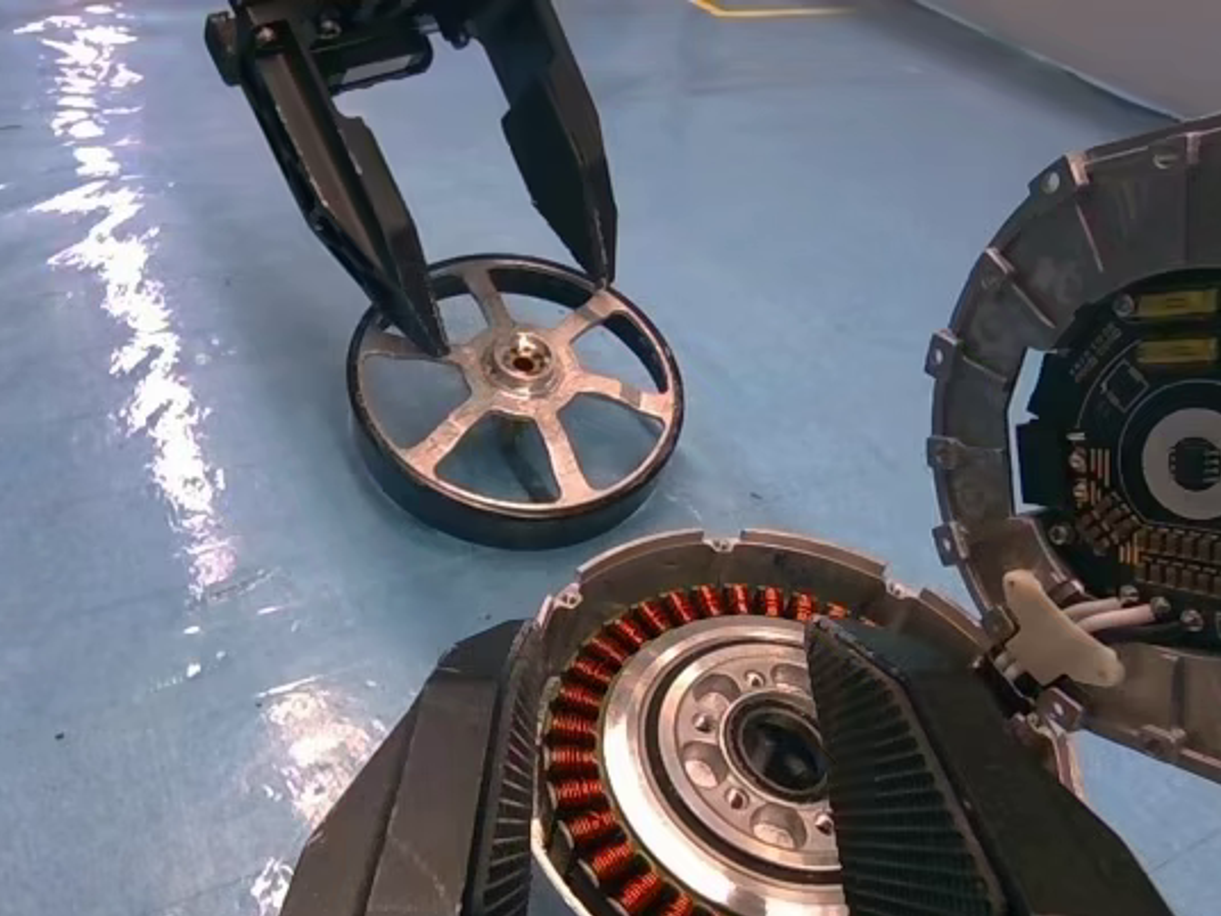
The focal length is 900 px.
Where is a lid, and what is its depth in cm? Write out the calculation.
Pixel: (1137, 579)
Edge pixels: (1119, 142), (1119, 741)
Apparent size = 741 - 142 = 599 px
Real size ≈ 9.0 cm
Depth = focal length · real size / apparent size = 900 · 9.0 / 599 = 13.5 cm
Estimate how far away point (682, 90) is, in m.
0.496
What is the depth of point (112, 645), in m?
0.190
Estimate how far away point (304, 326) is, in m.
0.289
